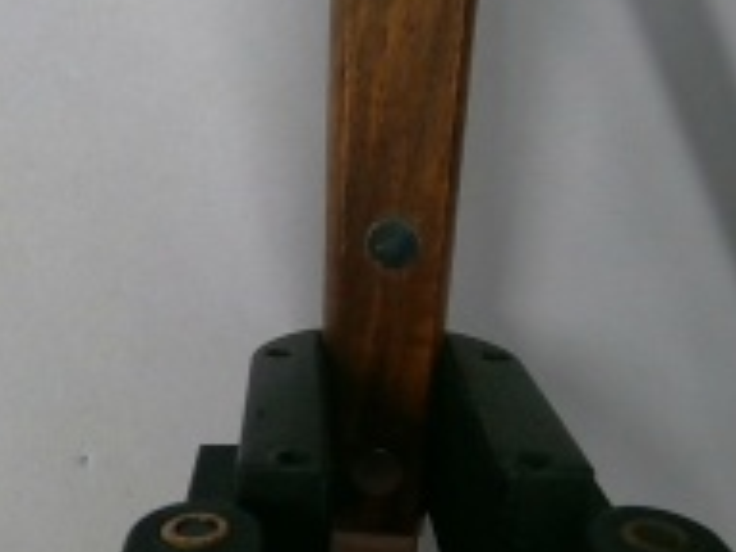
Along the camera's viewing axis, the brown riveted handle located at (396,166) is 0.08 m out.
Point (392,82) is at a depth of 0.08 m.
Of point (231,320) and point (415,289), the more distant from the viewpoint is point (231,320).
Point (619,450) sits 0.12 m from the camera.
In camera coordinates, point (358,450) has a depth of 0.09 m.
